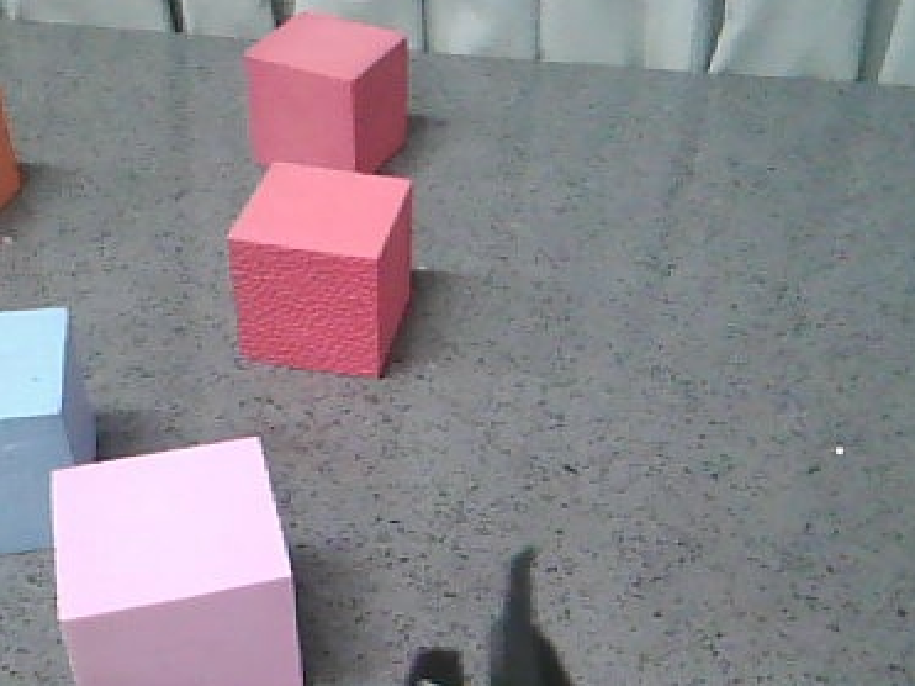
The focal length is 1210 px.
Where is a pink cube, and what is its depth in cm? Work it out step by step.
Pixel: (171, 563)
Opposite edges: (60, 612), (286, 562)
Size in the image = √((286 - 60)² + (612 - 562)²) = 231 px
True size ≈ 6.1 cm
Distance from the camera = focal length · true size / size in the image = 1210 · 6.1 / 231 = 32.0 cm
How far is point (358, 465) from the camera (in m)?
0.459
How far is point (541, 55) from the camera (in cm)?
73.8
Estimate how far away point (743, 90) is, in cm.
71.6
